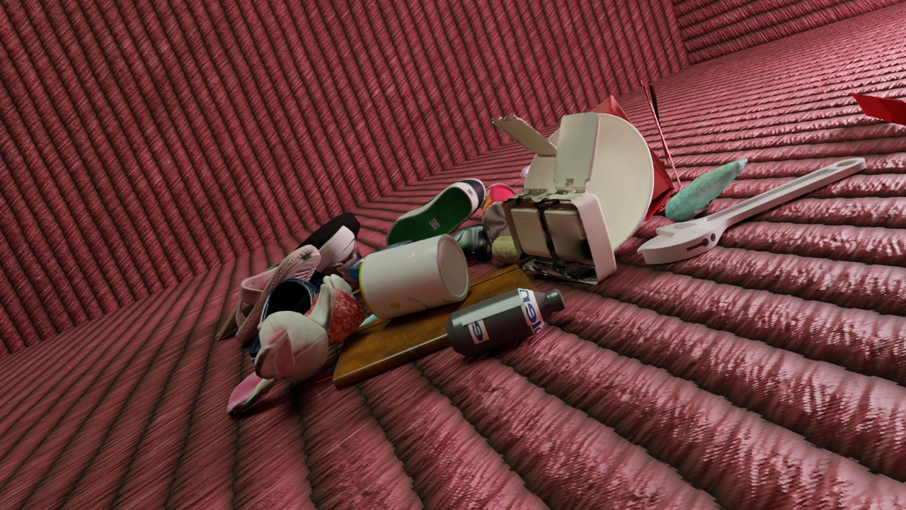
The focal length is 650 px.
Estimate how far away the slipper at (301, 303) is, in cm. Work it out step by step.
Opposite edges: (249, 346), (363, 309)
Actual span across the view ≈ 16.6 cm
Apparent span = sqrt((363 - 249)^2 + (346 - 309)^2) = 120 px
Depth = focal length * actual span / apparent span = 650 * 16.6 / 120 = 89.9 cm
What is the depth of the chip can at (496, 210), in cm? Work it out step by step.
Opposite edges: (498, 183), (490, 242)
Actual span across the view ≈ 10.2 cm
Apparent span = sqrt((498 - 490)^2 + (242 - 183)^2) = 60 px
Depth = focal length * actual span / apparent span = 650 * 10.2 / 60 = 110.5 cm
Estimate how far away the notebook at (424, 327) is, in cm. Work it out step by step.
Opposite edges: (334, 369), (536, 288)
Actual span across the view ≈ 25.4 cm
Apparent span = sqrt((536 - 334)^2 + (369 - 288)^2) = 218 px
Depth = focal length * actual span / apparent span = 650 * 25.4 / 218 = 75.7 cm
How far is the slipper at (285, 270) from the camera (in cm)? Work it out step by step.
Opposite edges: (317, 249), (234, 335)
Actual span across the view ≈ 18.6 cm
Apparent span = sqrt((317 - 234)^2 + (335 - 249)^2) = 120 px
Depth = focal length * actual span / apparent span = 650 * 18.6 / 120 = 100.8 cm
